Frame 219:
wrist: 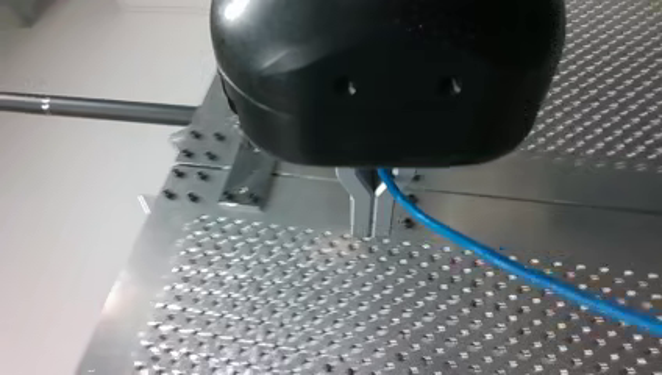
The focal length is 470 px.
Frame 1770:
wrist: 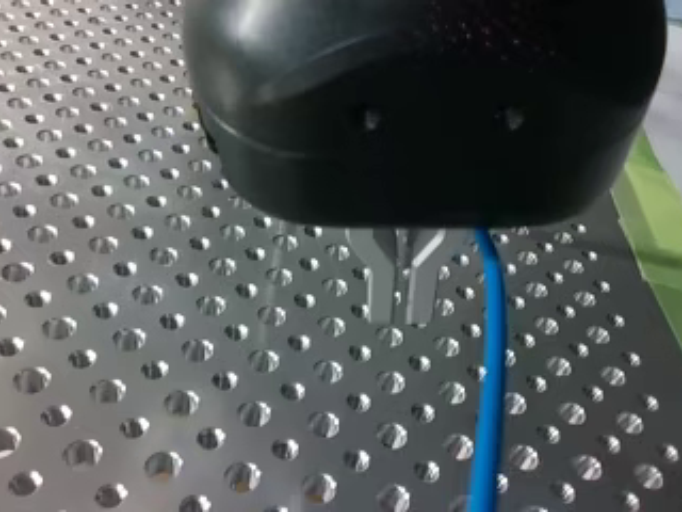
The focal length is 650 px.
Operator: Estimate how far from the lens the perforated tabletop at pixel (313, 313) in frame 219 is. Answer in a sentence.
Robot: Seen from the camera, the perforated tabletop at pixel (313, 313) in frame 219 lies at a depth of 0.442 m.
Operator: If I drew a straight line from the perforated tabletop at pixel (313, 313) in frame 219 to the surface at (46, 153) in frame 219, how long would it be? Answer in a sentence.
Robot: The actual distance between the perforated tabletop at pixel (313, 313) in frame 219 and the surface at (46, 153) in frame 219 is close to 1.476 m.
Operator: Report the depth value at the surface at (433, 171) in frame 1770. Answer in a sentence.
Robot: Measured from the camera, the surface at (433, 171) in frame 1770 is 0.085 m away.
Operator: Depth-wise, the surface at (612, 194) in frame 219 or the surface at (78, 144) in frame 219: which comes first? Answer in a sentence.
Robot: The nearer to the camera, of the surface at (612, 194) in frame 219 and the surface at (78, 144) in frame 219, is the surface at (612, 194) in frame 219.
